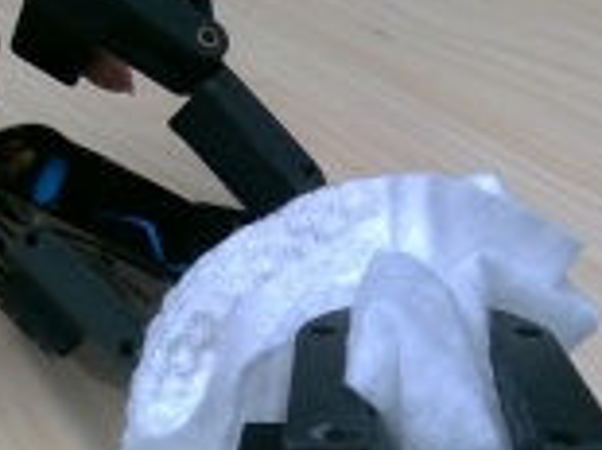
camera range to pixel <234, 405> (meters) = 0.092
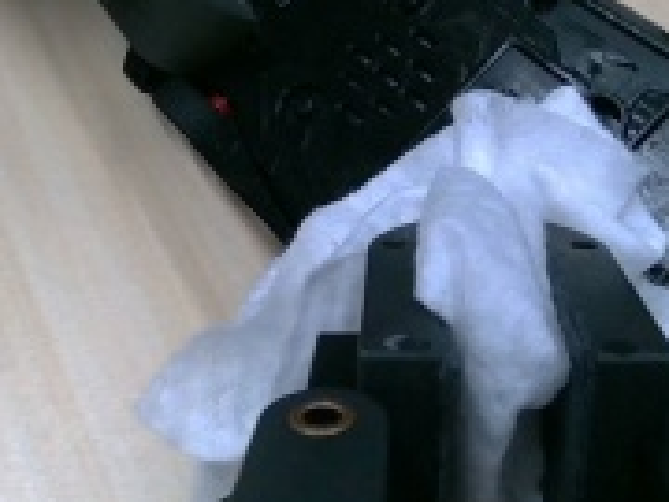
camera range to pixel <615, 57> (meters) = 0.126
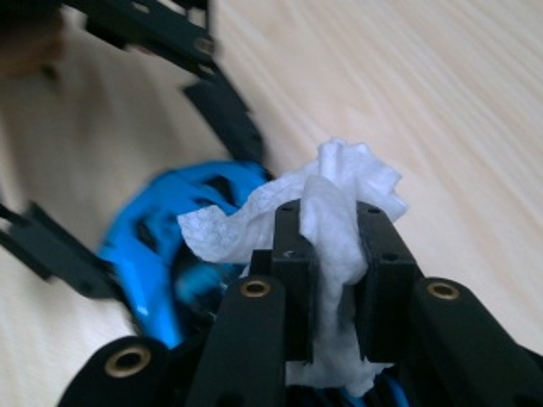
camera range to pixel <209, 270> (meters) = 0.119
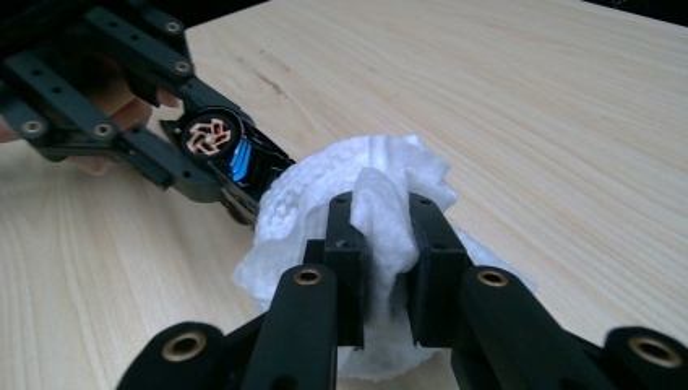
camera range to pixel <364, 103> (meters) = 0.285
